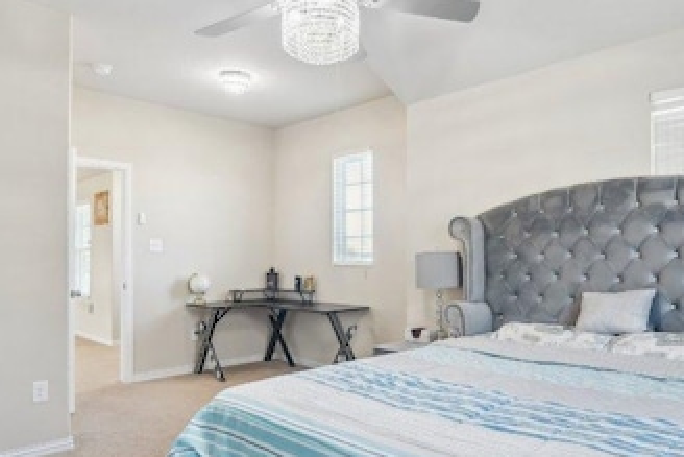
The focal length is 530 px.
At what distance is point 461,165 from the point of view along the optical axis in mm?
4002

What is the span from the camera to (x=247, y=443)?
174cm

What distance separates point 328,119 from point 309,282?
1.76 m

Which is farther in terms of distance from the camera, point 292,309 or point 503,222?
point 292,309

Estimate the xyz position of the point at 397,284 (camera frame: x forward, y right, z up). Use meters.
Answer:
(4.96, 0.54, -0.55)

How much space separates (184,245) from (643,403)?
484 cm

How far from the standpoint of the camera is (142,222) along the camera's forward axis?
544cm

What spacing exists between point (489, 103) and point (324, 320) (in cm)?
291

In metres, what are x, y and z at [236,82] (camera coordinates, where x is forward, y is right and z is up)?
(4.46, -0.83, 1.16)

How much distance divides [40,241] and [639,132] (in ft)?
12.3

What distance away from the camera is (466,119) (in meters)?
4.00

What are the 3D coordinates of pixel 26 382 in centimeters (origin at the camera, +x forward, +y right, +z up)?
(344, -195, -98)

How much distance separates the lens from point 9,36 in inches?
136

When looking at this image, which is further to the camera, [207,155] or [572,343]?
[207,155]

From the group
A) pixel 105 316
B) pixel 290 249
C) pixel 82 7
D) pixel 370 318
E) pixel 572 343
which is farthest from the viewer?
pixel 105 316

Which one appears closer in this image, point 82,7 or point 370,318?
point 82,7

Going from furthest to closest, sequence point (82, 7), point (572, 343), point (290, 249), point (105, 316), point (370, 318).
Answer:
point (105, 316) → point (290, 249) → point (370, 318) → point (82, 7) → point (572, 343)

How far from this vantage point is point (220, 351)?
231 inches

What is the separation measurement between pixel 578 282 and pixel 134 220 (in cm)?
414

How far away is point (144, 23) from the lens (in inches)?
147

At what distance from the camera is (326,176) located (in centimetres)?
577

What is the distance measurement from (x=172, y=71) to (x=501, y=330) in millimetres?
3393

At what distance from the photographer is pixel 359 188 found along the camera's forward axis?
5463 millimetres
